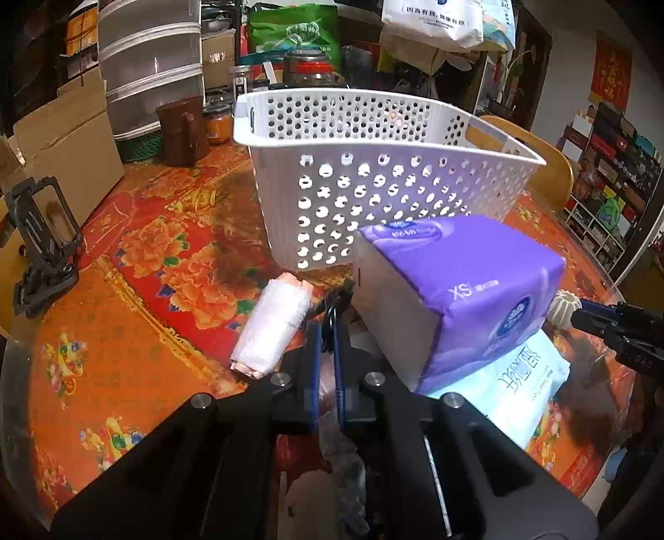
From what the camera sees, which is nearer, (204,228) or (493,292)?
(493,292)

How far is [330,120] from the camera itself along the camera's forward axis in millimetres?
323

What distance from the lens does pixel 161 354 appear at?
0.173 m

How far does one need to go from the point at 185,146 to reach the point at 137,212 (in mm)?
151

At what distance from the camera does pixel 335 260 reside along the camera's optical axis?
0.228 metres

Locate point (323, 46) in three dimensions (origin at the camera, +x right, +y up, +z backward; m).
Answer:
(-0.007, 0.927, -0.802)

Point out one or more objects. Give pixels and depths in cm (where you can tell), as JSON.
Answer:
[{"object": "purple tissue pack", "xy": [452, 291], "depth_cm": 10.4}, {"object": "white rolled bag", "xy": [274, 328], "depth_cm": 16.8}, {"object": "white perforated basket", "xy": [374, 166], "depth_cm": 15.4}, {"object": "black phone stand", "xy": [41, 249]}, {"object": "light-blue wipes pack", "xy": [527, 386], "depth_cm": 12.4}]

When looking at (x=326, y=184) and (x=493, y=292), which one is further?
(x=326, y=184)

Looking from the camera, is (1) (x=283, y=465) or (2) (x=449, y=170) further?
(2) (x=449, y=170)

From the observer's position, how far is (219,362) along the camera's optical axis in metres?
0.177

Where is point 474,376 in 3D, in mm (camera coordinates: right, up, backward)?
(105, -79, -144)

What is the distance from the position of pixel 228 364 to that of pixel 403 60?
3.384 ft

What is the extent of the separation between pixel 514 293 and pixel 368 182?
114mm

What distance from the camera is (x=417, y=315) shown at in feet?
0.373

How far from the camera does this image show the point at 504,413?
114mm

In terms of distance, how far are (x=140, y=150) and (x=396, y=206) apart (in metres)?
0.550

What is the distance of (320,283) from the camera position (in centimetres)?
23.7

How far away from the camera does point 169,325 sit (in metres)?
0.192
